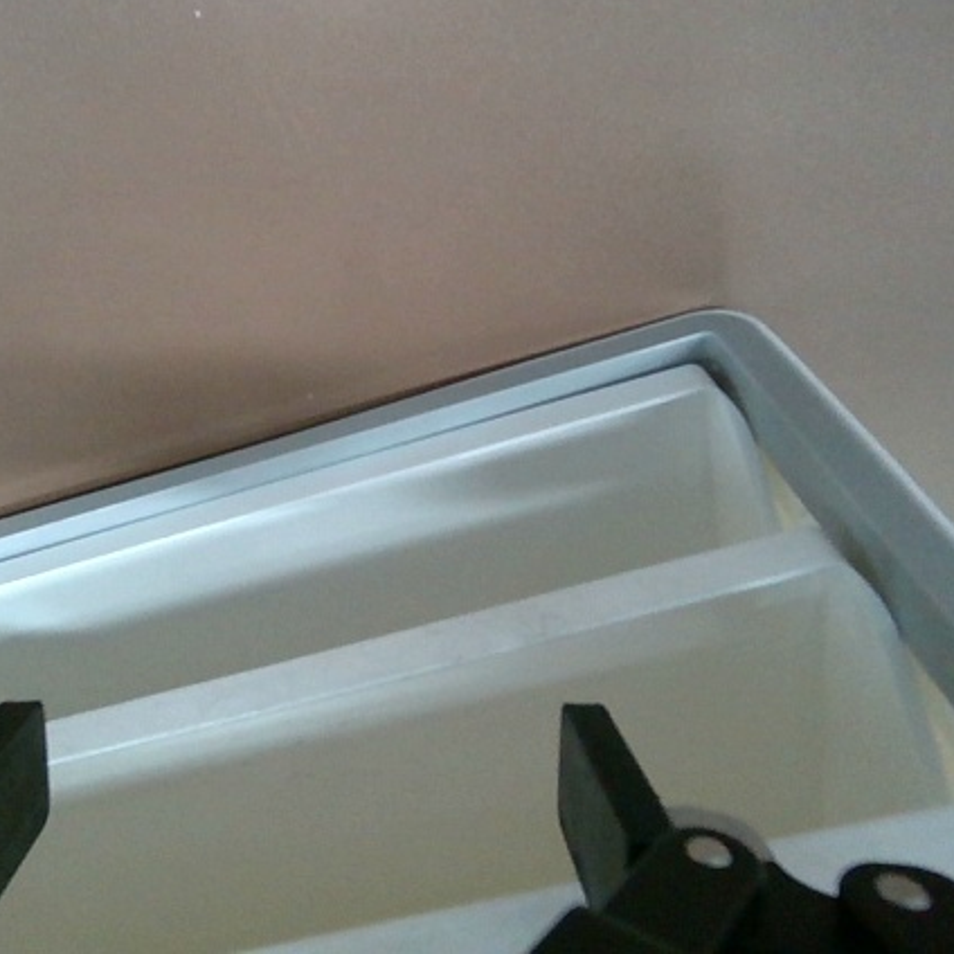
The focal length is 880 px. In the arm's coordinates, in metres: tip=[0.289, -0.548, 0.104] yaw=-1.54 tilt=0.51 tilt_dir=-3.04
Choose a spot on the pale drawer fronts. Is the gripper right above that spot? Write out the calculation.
Pale drawer fronts: at (374, 651)
Spot straight below the gripper: (304, 432)
Gap right in the image ≈ 0.016 m
Gap up in the image ≈ -0.006 m
Image right, in the arm's axes = (cos(yaw), sin(yaw)) = (cos(-1.54), sin(-1.54)) = (0.031, -1.000)
Image up, in the arm's axes = (-sin(yaw), cos(yaw)) = (1.000, 0.031)
Move = gap right × image right + gap up × image up = 0.016 × (0.031, -1.000) + (-0.006) × (1.000, 0.031) = (-0.006, -0.016) m
New position = tip + move = (0.289, -0.548) + (-0.006, -0.016) = (0.283, -0.564) m
Length of the move = √((-0.006)² + (-0.016)²) = 0.017 m
Lined up (within 0.02 m)? 0.017 < 0.02, so yes
